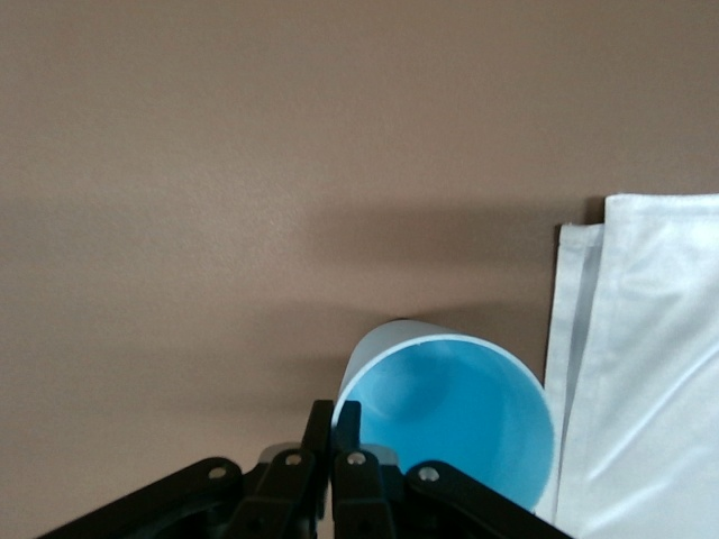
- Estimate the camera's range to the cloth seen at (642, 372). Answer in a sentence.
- The cloth seen at (642, 372) has a depth from the camera of 218 millimetres.
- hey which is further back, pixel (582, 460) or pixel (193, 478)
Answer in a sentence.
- Of pixel (582, 460) and pixel (193, 478), the one farther from the camera is pixel (582, 460).
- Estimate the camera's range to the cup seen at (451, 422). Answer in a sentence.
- In camera coordinates, the cup seen at (451, 422) has a depth of 212 millimetres.
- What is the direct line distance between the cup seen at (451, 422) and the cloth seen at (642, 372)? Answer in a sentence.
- Between the cup seen at (451, 422) and the cloth seen at (642, 372), the distance is 101 millimetres.
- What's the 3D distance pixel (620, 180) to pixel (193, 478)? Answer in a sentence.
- The vector from pixel (620, 180) to pixel (193, 478) has a length of 222 millimetres.
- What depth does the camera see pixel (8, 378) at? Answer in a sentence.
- Pixel (8, 378) lies at roughly 234 millimetres from the camera.
